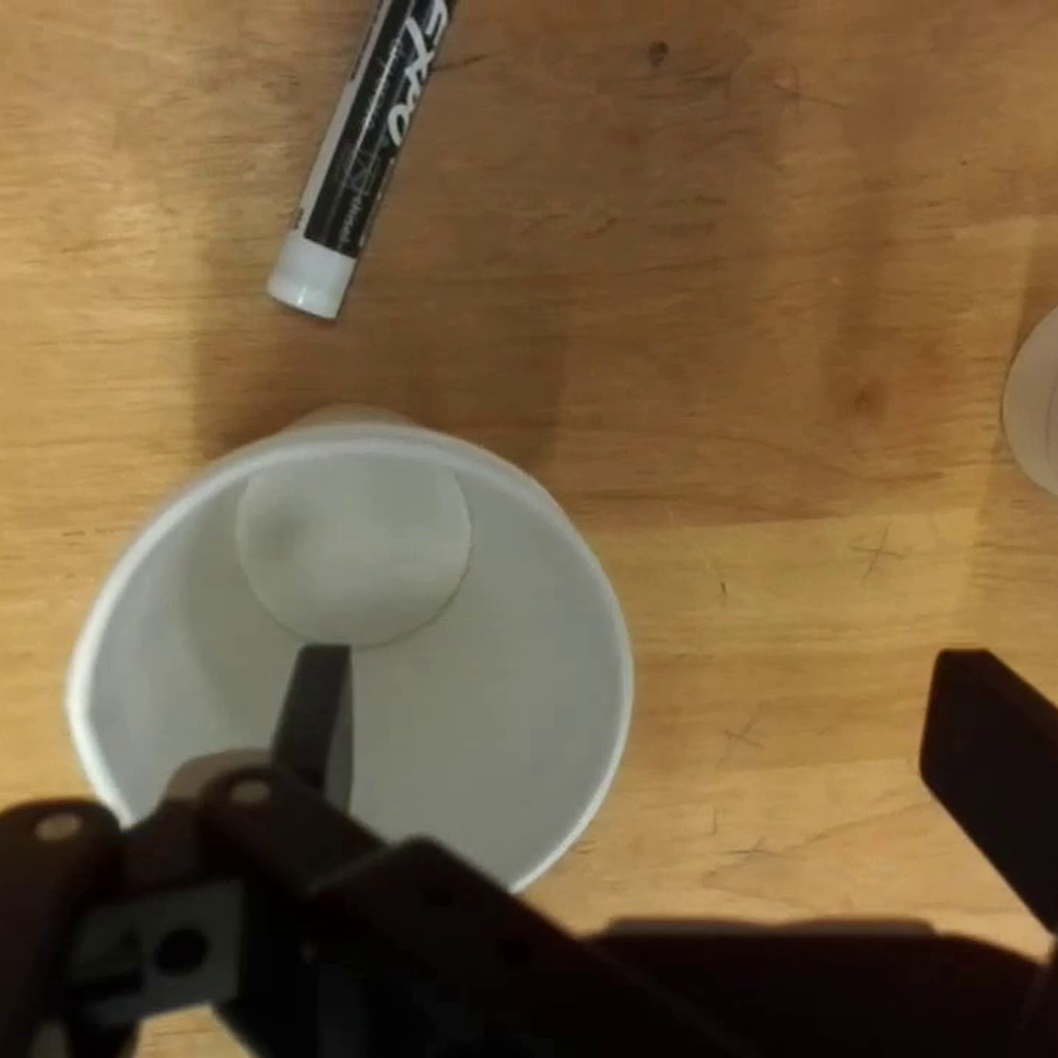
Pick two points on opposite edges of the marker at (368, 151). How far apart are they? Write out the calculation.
Physical span ≈ 1.7 cm
Opposite edges: (325, 135), (395, 162)
Span in the image = sqrt((395 - 325)^2 + (162 - 135)^2) = 75 px
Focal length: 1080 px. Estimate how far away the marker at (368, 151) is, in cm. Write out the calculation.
Distance = focal length * physical span / span in the image = 1080 * 1.7 / 75 = 24.5 cm
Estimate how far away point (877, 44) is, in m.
0.267
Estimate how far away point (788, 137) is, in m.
0.271
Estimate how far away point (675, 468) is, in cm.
29.3
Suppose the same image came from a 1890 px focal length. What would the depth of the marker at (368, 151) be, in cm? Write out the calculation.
Distance = focal length * physical span / span in the image = 1890 * 1.7 / 75 = 42.8 cm
